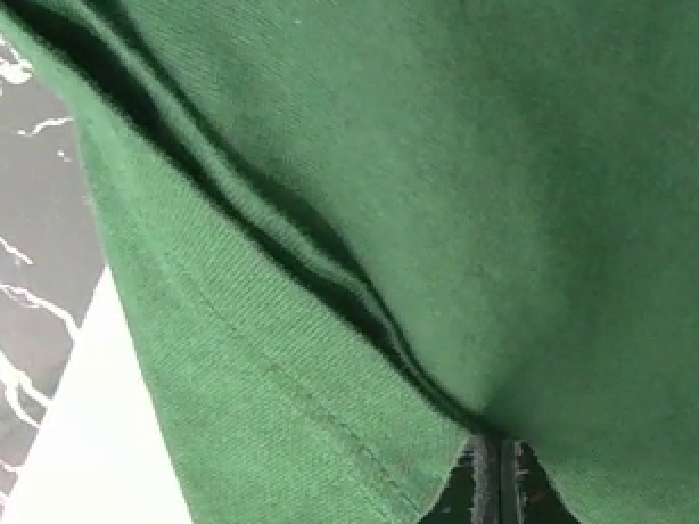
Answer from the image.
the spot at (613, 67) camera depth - 104 mm
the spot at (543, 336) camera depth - 127 mm
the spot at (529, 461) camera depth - 128 mm
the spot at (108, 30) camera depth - 149 mm
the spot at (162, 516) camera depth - 242 mm
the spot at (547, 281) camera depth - 122 mm
